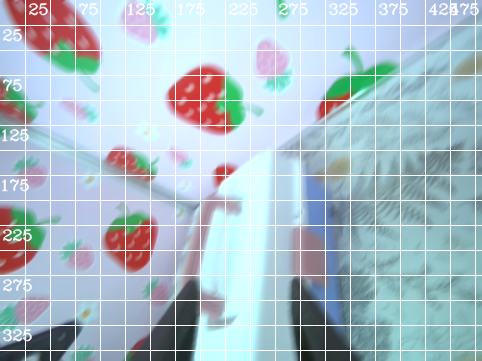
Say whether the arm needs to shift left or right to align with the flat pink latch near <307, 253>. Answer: right
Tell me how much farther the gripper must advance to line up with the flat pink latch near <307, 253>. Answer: 0.092 meters
